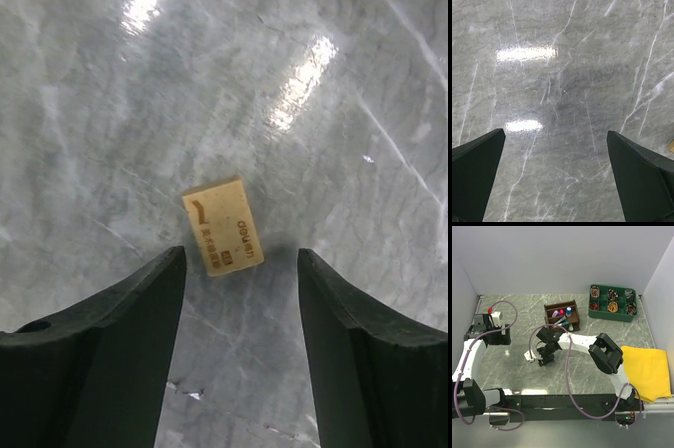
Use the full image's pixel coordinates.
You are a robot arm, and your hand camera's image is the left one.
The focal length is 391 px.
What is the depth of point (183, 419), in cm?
17.3
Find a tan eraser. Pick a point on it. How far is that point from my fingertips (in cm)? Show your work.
Where the fingertips would meet: pixel (239, 256), depth ≈ 14.9 cm
Tan eraser: pixel (223, 227), depth ≈ 13.9 cm
Forward = object depth − fingertip depth = 13.9 − 14.9 = -1.0 cm
Right of the fingertips ≈ -0.5 cm
Down from the fingertips ≈ -1.2 cm
Distance = √(forward² + right² + down²) = √((-1.0)² + (-0.5)² + (-1.2)²) = 1.6 cm
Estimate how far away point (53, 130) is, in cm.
13.7
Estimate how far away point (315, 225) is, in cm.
15.6
